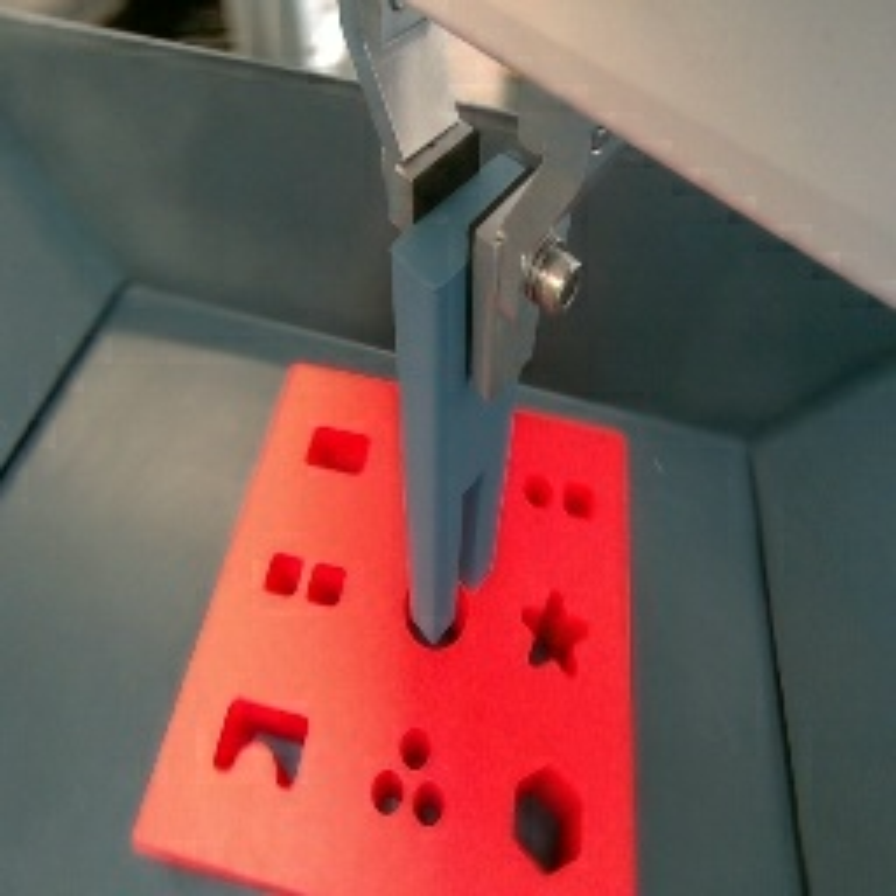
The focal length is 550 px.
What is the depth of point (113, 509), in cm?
37.6
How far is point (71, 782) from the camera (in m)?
0.299
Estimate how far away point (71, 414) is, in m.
0.410
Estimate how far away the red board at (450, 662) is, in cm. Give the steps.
True span: about 22.7 cm
Edge pixels: (211, 611), (631, 702)
Span in pixels = sqrt((631 - 211)^2 + (702 - 611)^2) = 430 px
Depth = focal length * true span / span in pixels = 550 * 22.7 / 430 = 29.0 cm
